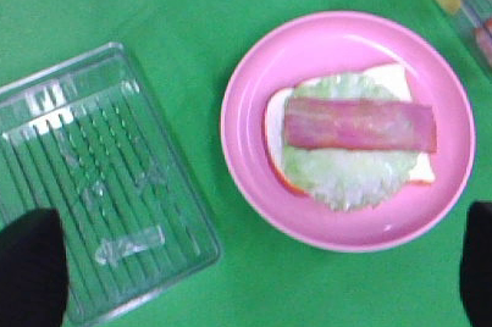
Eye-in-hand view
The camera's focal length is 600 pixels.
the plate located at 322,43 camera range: 53.7 centimetres
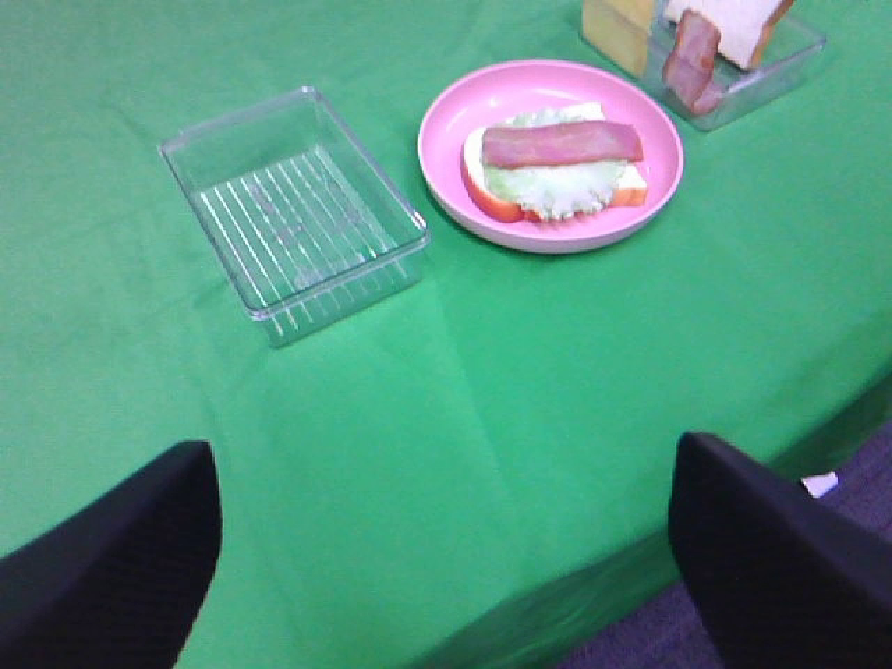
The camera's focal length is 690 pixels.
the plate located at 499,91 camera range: 60.9 centimetres
